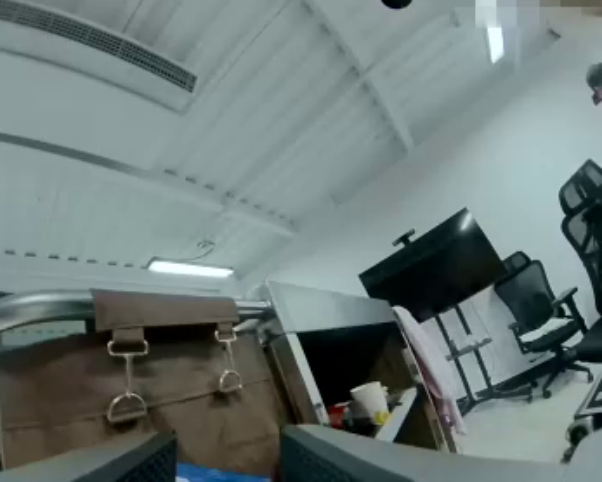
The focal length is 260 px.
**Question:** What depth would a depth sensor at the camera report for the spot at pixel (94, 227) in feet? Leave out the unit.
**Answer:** 6.8

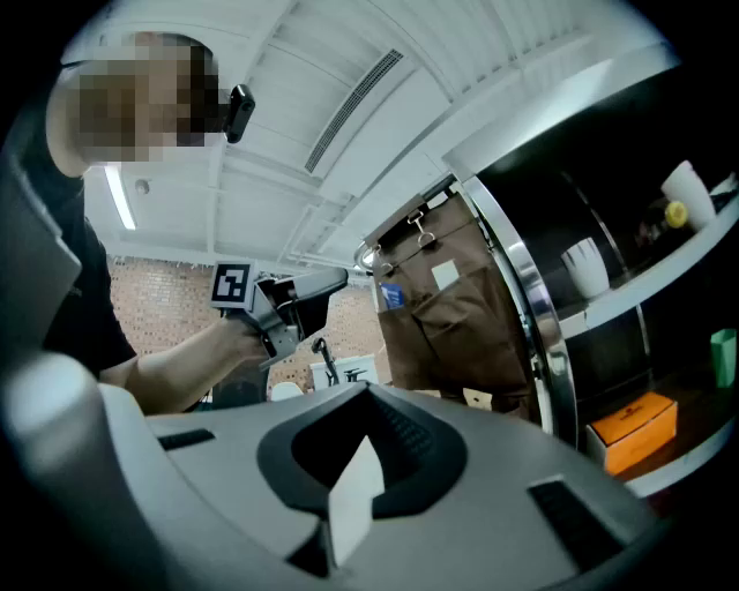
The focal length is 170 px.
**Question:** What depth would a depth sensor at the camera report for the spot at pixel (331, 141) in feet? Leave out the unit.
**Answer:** 4.1

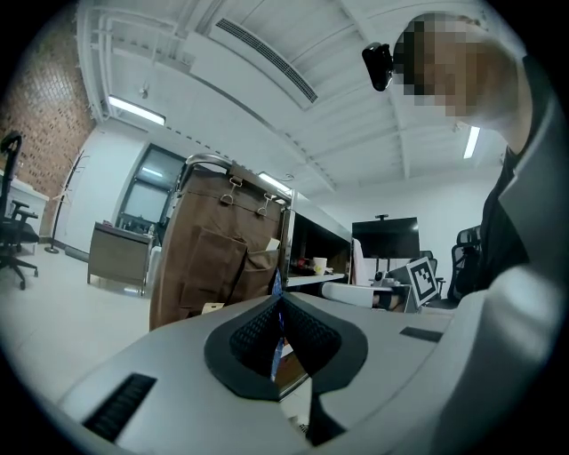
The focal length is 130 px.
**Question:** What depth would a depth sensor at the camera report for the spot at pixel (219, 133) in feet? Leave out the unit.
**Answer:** 6.8

